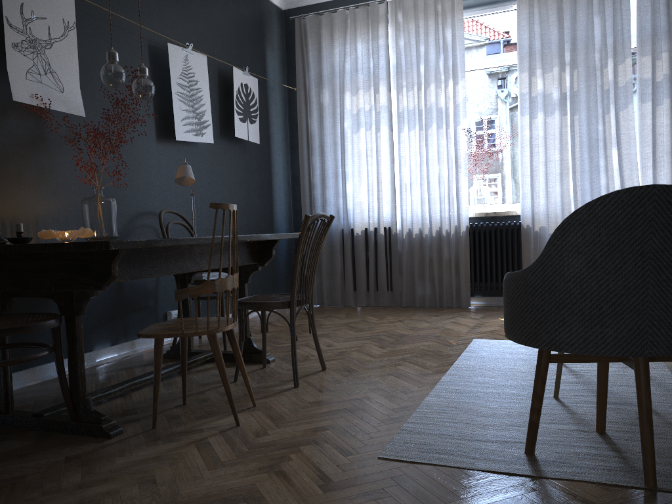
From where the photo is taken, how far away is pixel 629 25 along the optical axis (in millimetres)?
4543

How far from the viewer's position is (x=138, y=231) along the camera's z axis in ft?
12.5

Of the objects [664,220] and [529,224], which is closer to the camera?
[664,220]

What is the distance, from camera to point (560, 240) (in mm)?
1610

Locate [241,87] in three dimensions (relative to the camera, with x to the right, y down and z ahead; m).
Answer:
(-0.78, -1.44, 4.84)

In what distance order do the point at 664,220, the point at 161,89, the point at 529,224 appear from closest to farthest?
the point at 664,220 → the point at 161,89 → the point at 529,224

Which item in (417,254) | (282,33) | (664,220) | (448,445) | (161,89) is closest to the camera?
(664,220)

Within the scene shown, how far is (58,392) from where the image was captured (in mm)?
2812

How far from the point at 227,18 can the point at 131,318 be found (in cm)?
268

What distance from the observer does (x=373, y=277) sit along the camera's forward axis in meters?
5.45

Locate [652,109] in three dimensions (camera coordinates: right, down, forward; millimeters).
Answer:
(2433, -1168, 4472)

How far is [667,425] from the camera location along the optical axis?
6.63 feet

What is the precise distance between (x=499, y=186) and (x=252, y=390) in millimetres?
3492

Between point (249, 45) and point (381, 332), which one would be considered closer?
point (381, 332)

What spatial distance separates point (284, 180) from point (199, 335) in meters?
3.77

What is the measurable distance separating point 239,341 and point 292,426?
2.61 feet

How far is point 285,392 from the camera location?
265 cm

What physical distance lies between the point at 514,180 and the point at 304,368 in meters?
3.12

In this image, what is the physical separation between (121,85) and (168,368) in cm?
139

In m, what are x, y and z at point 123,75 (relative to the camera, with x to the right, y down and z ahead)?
(-0.98, -0.85, 2.68)

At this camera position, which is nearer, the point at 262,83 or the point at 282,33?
the point at 262,83

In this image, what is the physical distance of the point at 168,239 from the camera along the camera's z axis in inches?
84.1

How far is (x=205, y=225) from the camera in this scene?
4.51m
